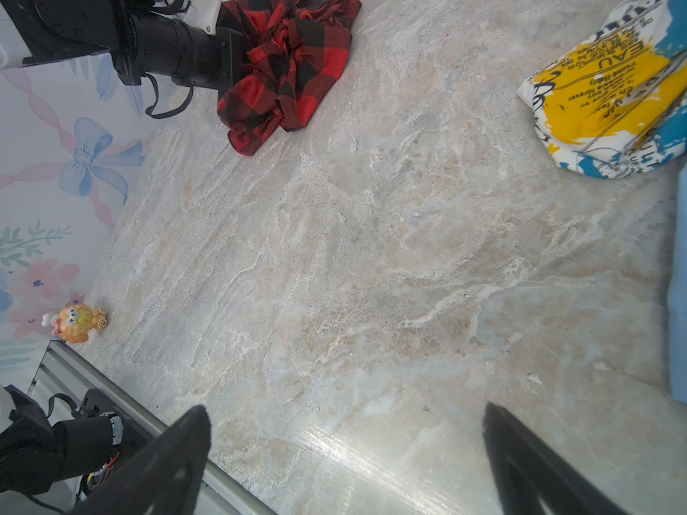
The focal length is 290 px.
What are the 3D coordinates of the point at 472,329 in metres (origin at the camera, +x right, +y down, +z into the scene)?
(0.111, 0.058, 0.244)

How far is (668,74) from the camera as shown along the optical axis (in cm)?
19.8

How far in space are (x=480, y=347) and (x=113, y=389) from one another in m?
0.52

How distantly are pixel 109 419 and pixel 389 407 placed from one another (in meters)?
0.39

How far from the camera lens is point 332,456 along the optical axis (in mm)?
267

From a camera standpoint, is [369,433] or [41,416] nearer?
[369,433]

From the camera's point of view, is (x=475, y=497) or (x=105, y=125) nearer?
(x=475, y=497)

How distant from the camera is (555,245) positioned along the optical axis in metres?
0.23

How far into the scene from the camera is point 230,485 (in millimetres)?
307

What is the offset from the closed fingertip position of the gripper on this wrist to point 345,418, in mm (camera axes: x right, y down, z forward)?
(1, 92, 177)

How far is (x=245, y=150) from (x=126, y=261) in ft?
1.01

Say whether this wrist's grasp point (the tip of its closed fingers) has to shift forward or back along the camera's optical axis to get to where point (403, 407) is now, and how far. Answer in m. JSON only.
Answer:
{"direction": "forward", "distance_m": 0.157}

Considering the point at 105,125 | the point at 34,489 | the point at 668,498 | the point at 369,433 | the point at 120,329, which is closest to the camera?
the point at 668,498

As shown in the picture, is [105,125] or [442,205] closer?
[442,205]

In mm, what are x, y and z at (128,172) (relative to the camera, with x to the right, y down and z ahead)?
(-472, -176, 648)

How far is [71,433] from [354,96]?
532 millimetres

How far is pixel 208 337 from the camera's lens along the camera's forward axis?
15.27 inches

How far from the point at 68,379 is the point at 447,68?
746 millimetres

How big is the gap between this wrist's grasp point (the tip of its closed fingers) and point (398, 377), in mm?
181

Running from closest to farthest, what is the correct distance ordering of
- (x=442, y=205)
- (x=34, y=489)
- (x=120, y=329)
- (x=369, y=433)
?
1. (x=369, y=433)
2. (x=442, y=205)
3. (x=34, y=489)
4. (x=120, y=329)

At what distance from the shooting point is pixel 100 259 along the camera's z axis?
0.63 m

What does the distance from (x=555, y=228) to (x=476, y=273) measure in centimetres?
7.1

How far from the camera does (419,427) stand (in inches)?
9.49

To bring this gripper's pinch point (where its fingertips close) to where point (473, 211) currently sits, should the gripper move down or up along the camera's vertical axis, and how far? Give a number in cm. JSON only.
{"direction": "up", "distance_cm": 9.2}

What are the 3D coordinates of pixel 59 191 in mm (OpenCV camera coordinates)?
(-537, -119, 561)

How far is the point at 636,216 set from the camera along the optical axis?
21.4cm

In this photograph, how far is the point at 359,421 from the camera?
0.27 meters
